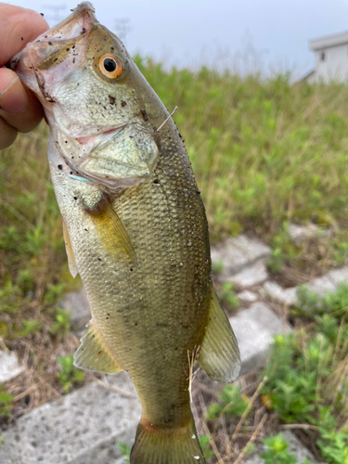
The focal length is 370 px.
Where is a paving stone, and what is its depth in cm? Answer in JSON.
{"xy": [256, 334], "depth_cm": 103.6}
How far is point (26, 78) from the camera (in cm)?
55.2
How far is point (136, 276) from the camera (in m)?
0.567
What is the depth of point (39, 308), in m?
0.980
